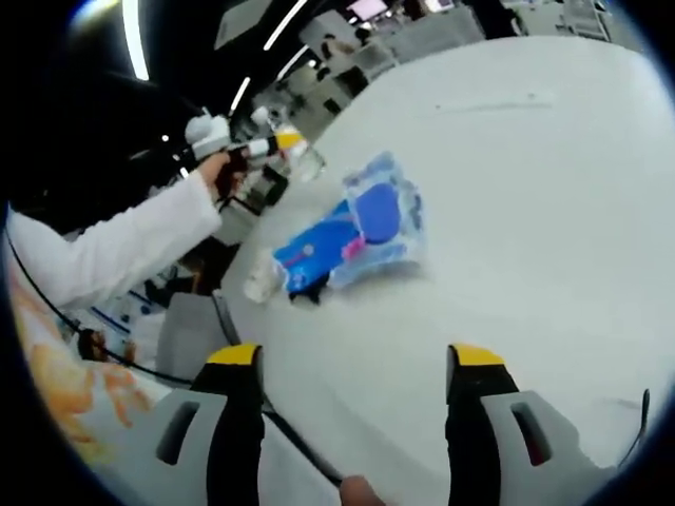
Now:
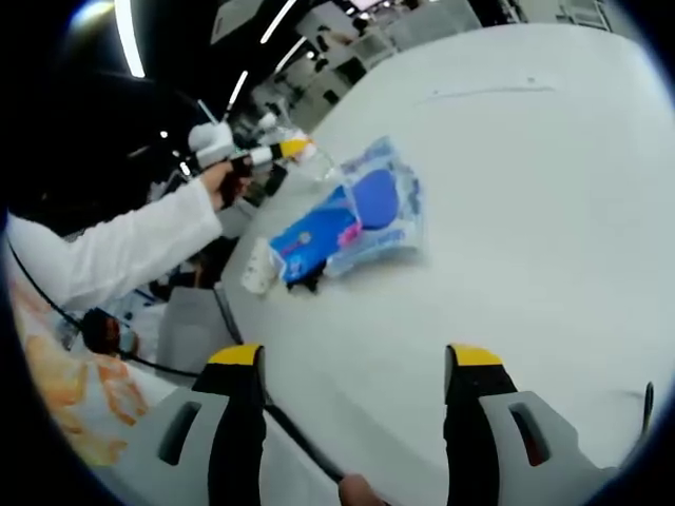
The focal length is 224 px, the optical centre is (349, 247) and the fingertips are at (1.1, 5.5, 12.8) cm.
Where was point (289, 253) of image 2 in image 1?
[292, 265]
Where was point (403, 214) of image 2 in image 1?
[405, 229]
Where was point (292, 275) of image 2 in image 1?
[295, 286]
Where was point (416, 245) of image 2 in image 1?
[417, 259]
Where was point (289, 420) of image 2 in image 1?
[290, 426]
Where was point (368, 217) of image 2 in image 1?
[370, 232]
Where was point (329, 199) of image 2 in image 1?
[333, 213]
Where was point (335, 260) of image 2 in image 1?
[339, 273]
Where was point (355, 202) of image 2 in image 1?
[358, 216]
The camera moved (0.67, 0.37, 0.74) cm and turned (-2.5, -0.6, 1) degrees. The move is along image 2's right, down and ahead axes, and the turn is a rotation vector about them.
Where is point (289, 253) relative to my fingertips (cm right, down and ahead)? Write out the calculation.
In image 1: (292, 265)
Lens distortion: small
Without the rotation = (292, 265) rotated by (2.5, 0.6, -1) degrees = (295, 256)
Disparity in x = 295 − 289 = 6 px, too small to triangulate
Depth ≈ 29.5 cm
Right of the camera ≈ -8.1 cm
Down from the camera ≈ 0.8 cm
From the fingertips = (right, down, depth) − fingertips = (-8.1, 0.8, 29.5) − (1.1, 5.5, 12.8) = (-9.2, -4.7, 16.7) cm
Between the fingers? no
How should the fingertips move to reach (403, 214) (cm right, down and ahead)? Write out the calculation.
In image 1: (405, 229)
Lens distortion: small
Without the rotation = (405, 229) rotated by (2.5, 0.6, -1) degrees = (407, 218)
Disparity in x = 407 − 403 = 4 px, too small to triangulate
Depth ≈ 23.6 cm
Right of the camera ≈ 5.9 cm
Down from the camera ≈ -3.6 cm
From the fingertips = (right, down, depth) − fingertips = (5.9, -3.6, 23.6) − (1.1, 5.5, 12.8) = (4.8, -9.1, 10.8) cm
Between the fingers? no
